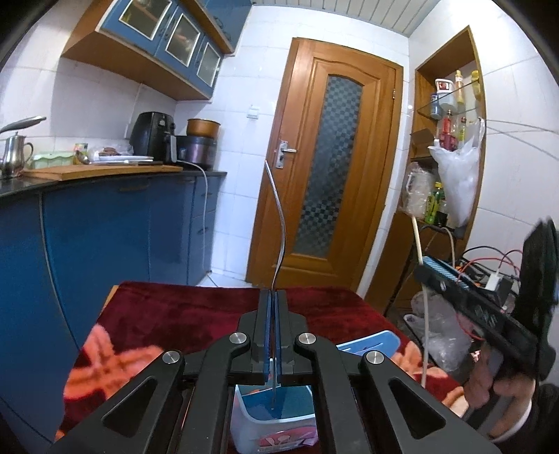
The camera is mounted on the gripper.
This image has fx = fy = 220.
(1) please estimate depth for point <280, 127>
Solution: around 1.23 meters
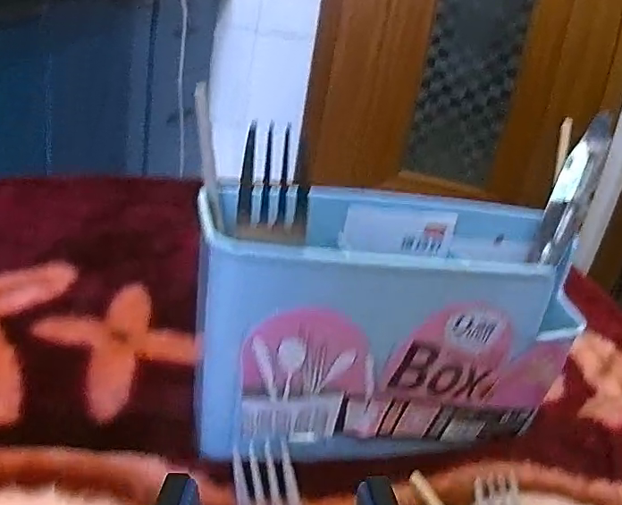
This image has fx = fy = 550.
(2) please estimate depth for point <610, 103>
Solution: around 1.34 meters
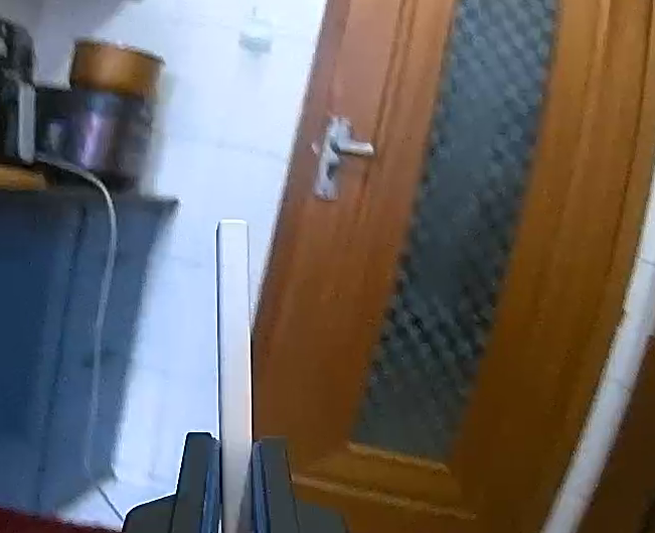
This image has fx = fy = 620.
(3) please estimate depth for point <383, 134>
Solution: around 1.36 meters
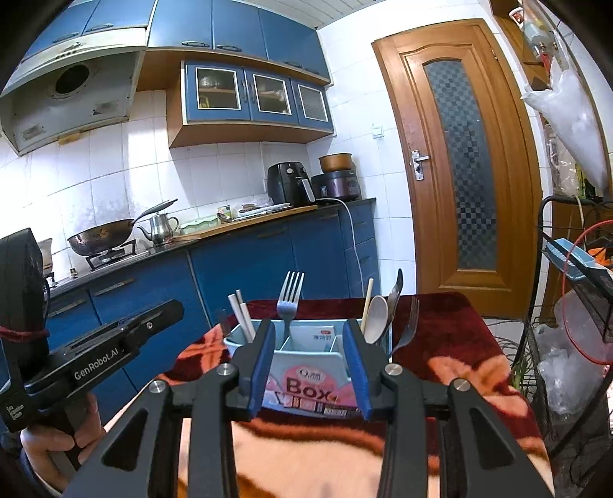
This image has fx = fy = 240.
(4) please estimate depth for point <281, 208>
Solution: around 1.08 meters
